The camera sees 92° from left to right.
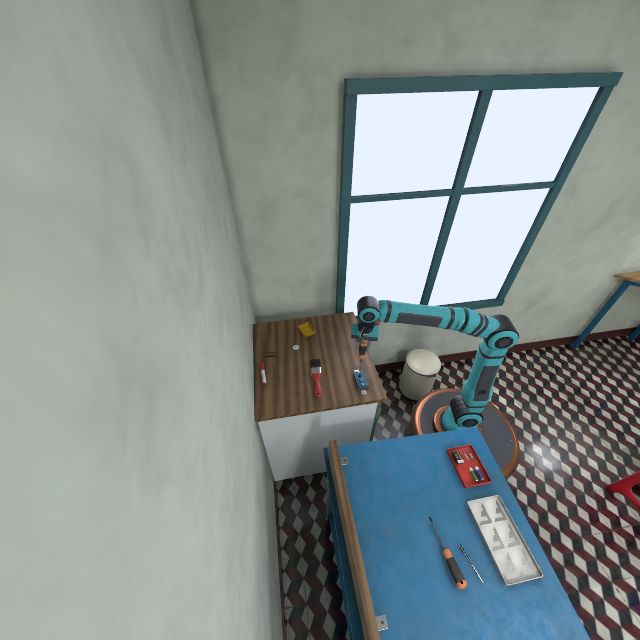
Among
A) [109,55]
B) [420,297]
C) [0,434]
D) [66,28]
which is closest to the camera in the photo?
[0,434]

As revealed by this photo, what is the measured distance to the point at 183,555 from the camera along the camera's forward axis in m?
0.421

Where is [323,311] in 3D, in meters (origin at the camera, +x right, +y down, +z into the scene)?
(0.024, -0.057, 2.057)

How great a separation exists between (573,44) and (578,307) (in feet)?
6.381

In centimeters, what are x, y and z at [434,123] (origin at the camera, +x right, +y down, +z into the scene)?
(52.2, -89.5, 138.9)

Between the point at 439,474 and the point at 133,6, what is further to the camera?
the point at 439,474

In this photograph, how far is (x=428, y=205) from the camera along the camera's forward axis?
1656mm

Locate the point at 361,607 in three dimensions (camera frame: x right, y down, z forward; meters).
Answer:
(0.117, 0.812, 0.861)

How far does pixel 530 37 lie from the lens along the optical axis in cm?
124.7

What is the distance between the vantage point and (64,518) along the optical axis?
22.2 cm

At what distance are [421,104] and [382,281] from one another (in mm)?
935

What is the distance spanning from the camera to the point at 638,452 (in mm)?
2108

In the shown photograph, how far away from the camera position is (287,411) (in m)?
1.361

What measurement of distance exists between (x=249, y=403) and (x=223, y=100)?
4.005 feet

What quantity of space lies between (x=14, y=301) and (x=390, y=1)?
152.4 centimetres

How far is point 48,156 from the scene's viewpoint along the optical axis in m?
0.252

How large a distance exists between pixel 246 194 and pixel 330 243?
0.515 metres

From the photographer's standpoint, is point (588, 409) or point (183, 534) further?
point (588, 409)

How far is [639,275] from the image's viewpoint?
2281 millimetres

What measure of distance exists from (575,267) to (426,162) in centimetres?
154.3

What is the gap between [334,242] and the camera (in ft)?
5.646

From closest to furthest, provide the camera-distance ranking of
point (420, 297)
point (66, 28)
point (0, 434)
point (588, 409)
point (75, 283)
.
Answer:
1. point (0, 434)
2. point (75, 283)
3. point (66, 28)
4. point (420, 297)
5. point (588, 409)

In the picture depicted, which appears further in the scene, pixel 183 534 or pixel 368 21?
pixel 368 21
